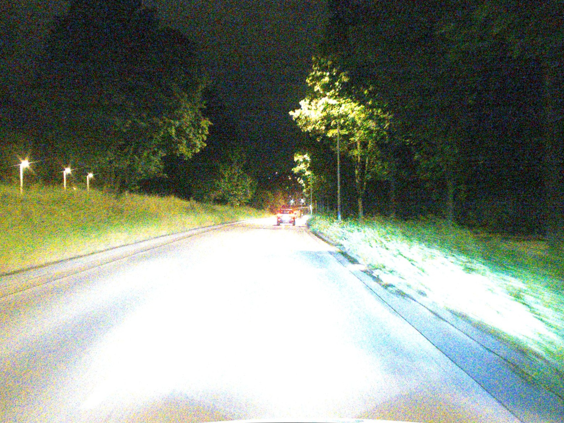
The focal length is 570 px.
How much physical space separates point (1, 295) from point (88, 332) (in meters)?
3.51

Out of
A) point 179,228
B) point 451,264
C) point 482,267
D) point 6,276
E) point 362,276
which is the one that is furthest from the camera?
point 179,228

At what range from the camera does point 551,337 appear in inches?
204

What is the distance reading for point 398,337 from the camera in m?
6.82

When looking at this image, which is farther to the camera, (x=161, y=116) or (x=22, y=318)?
(x=161, y=116)

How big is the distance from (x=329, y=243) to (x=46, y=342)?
19.4 m

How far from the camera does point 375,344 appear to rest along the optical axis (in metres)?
6.46

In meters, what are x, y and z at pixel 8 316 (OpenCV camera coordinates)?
(-3.77, 1.38, 7.91)

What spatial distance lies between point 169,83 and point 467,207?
19.0 meters

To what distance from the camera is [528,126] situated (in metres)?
21.1

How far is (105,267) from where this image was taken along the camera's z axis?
1418 cm

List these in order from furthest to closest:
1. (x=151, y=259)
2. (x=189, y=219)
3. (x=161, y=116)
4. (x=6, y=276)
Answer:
(x=189, y=219) > (x=161, y=116) > (x=151, y=259) > (x=6, y=276)

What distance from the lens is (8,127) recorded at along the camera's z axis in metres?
50.6

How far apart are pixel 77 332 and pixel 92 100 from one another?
20297mm

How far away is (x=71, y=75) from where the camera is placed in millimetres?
26207

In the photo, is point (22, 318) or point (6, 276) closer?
point (22, 318)

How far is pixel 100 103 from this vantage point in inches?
978

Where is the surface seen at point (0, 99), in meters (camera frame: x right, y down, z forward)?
(-26.46, -10.01, 53.88)

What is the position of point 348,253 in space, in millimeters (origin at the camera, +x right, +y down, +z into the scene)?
(2305, 1370, 19643)

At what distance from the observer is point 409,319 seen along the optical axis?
804 centimetres

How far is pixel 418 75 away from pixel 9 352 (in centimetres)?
1633

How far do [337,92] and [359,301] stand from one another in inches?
571

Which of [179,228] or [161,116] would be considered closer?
[161,116]
